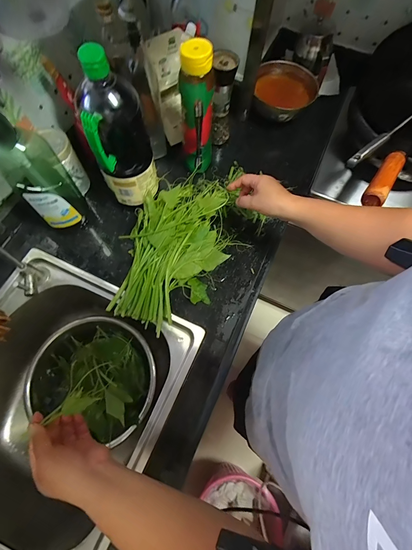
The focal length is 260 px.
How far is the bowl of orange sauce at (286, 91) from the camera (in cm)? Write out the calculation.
Edge pixels: (254, 91), (319, 91)
True size ≈ 17.0 cm
Size in the image = 319 − 254 = 65 px
Depth = focal length × true size ÷ size in the image = 260 × 17.0 ÷ 65 = 68.0 cm
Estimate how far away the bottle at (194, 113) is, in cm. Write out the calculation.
Edge pixels: (200, 37), (199, 172)
True size ≈ 27.2 cm
Size in the image = √((200 − 199)² + (172 − 37)²) = 135 px
Depth = focal length × true size ÷ size in the image = 260 × 27.2 ÷ 135 = 52.4 cm
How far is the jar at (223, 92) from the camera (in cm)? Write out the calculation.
Edge pixels: (227, 50), (218, 146)
True size ≈ 21.8 cm
Size in the image = √((227 − 218)² + (146 − 50)²) = 96 px
Depth = focal length × true size ÷ size in the image = 260 × 21.8 ÷ 96 = 59.0 cm
